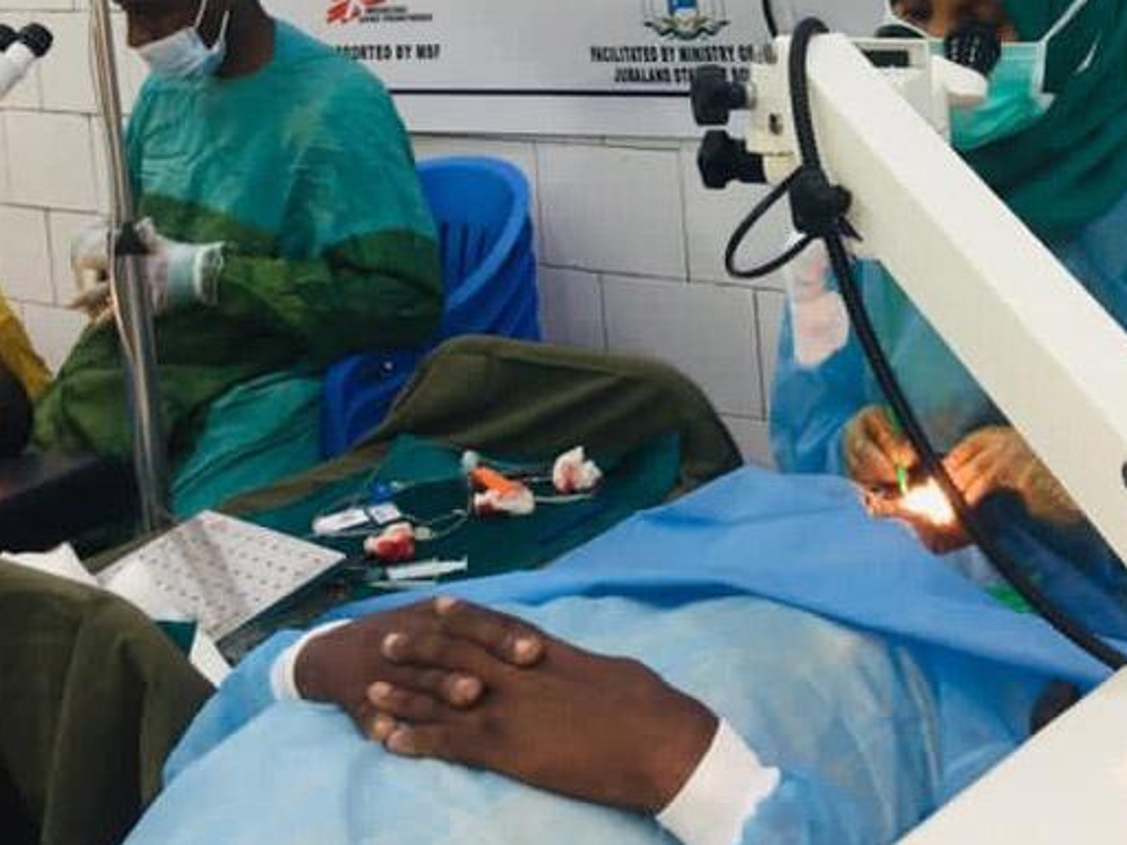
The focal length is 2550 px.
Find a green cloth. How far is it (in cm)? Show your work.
Position in the image: (455, 537)
Opposite edges: (221, 643), (680, 466)
Size in pixels = √((680 - 221)² + (643 - 466)²) = 492 px
True size ≈ 50.2 cm
Depth = focal length × true size / size in pixels = 2550 × 50.2 / 492 = 260.2 cm
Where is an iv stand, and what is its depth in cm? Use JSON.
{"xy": [100, 27], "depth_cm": 260.1}
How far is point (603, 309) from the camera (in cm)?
347.7
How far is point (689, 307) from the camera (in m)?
3.38
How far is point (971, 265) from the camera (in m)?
1.68
